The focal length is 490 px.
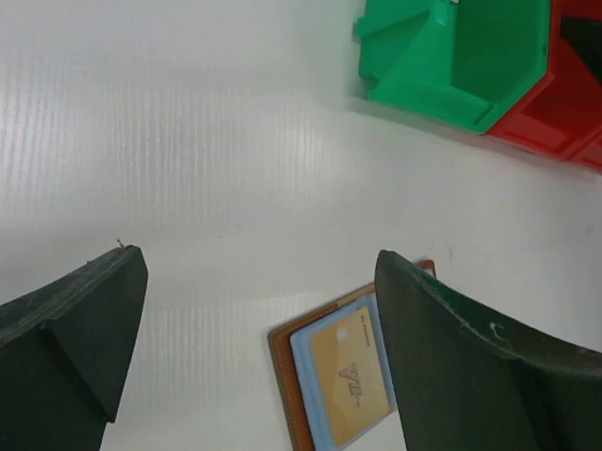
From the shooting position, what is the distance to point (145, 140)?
0.273 m

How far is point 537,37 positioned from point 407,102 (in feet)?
0.385

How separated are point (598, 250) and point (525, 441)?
0.601m

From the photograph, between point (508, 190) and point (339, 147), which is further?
point (508, 190)

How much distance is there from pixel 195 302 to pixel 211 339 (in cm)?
2.6

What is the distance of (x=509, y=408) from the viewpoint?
0.065 metres

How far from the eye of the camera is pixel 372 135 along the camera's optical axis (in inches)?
14.65

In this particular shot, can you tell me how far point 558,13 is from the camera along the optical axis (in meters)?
0.372

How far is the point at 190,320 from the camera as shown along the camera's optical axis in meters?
0.293

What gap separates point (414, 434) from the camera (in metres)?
0.108

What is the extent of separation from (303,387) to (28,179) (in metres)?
0.213

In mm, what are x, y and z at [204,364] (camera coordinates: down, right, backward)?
(84, -59, -300)

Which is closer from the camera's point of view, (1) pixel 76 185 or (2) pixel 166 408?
(1) pixel 76 185

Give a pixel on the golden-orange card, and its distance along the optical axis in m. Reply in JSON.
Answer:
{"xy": [350, 376], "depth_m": 0.357}

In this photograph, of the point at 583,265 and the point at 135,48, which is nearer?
the point at 135,48

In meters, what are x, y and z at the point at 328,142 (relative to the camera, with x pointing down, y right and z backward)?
(-0.059, 0.019, -0.348)

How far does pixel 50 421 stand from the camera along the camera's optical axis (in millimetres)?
88

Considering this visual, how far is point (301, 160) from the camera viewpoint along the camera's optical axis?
0.335 m
